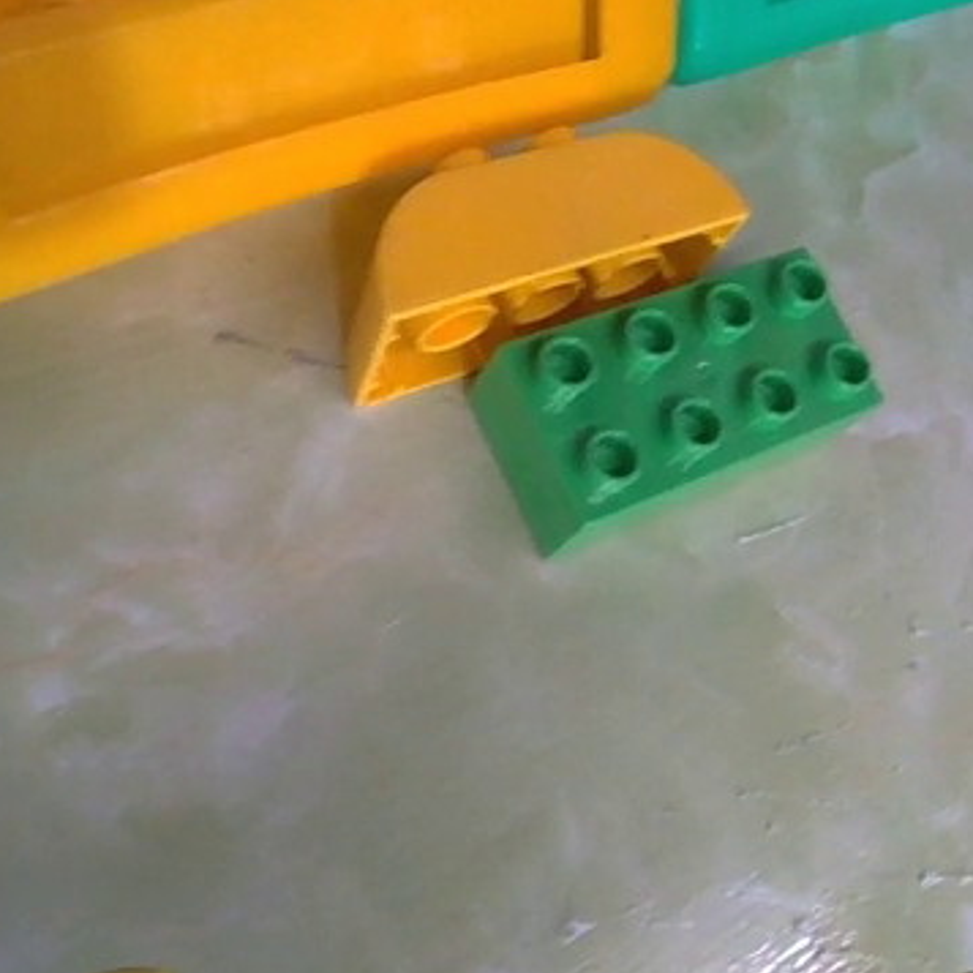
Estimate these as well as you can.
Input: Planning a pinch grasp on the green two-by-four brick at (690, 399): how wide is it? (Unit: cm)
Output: 2.9
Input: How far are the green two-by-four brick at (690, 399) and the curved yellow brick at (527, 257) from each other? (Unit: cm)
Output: 3.4
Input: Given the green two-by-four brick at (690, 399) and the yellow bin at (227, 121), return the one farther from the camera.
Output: green two-by-four brick
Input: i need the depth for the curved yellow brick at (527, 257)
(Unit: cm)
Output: 15.4
